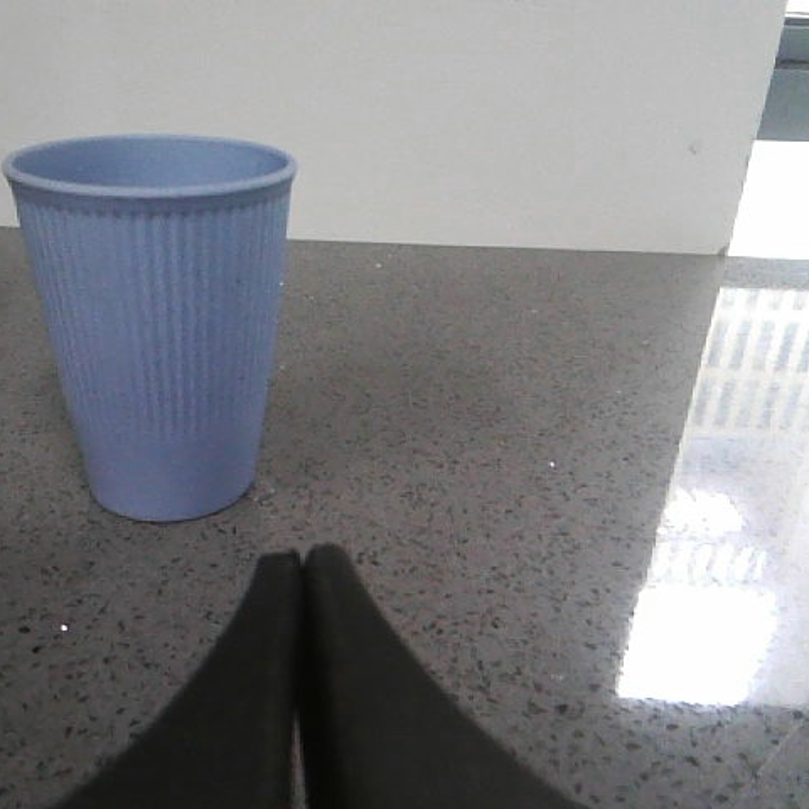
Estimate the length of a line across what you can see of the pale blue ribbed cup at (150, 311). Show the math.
Actual size ≈ 12.6 cm
Endpoints: (150, 135), (150, 519)
Size in pixels = 519 − 135 = 384 px
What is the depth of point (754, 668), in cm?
21.3
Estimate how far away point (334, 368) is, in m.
0.37
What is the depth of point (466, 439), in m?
0.32
